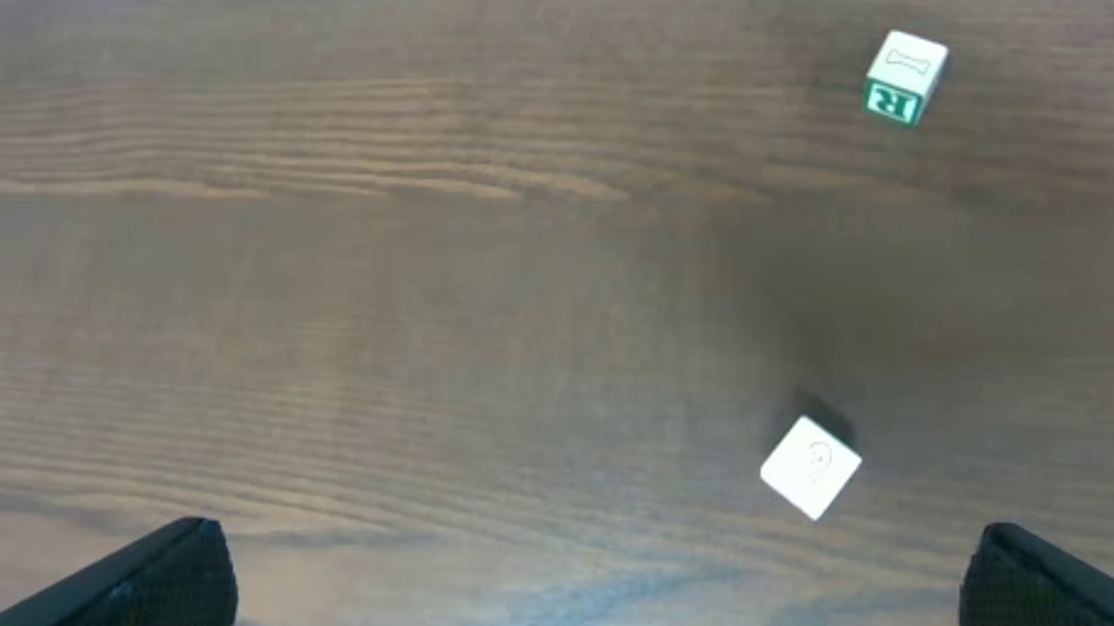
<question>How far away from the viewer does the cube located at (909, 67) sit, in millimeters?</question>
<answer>386 millimeters</answer>
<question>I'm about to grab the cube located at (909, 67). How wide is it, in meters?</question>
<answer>0.031 meters</answer>
